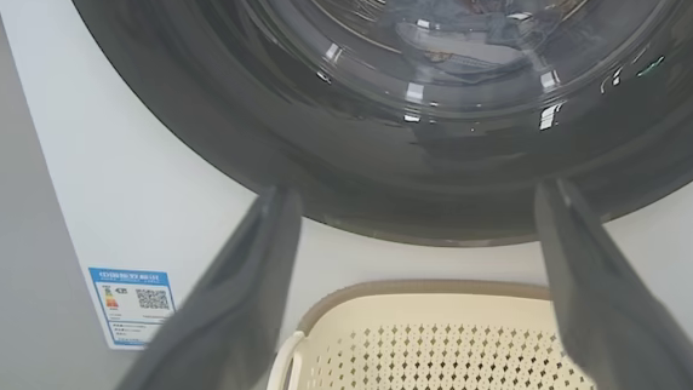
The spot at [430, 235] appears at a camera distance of 45 centimetres.
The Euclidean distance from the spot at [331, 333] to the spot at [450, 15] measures 29 centimetres.
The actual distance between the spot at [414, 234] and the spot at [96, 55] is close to 26 centimetres.
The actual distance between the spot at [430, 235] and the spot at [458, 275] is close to 11 centimetres.
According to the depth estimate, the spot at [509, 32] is 45 centimetres from the camera.
